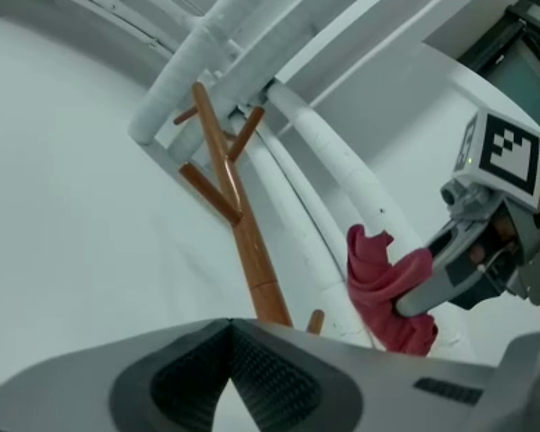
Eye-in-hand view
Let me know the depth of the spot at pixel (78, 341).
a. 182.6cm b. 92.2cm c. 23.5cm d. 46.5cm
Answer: c.
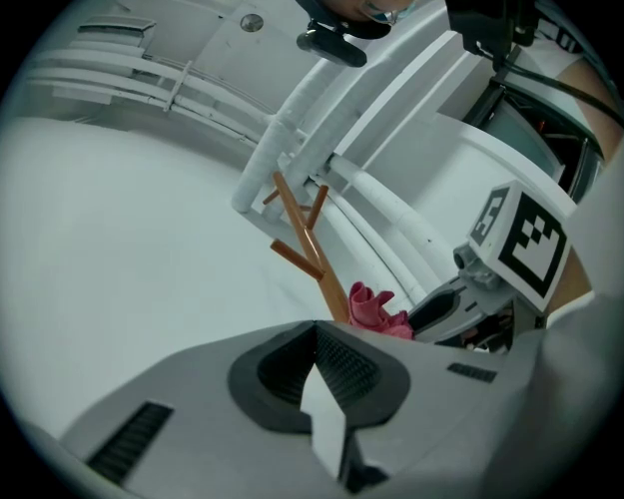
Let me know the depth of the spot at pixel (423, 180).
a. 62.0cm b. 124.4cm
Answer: a.
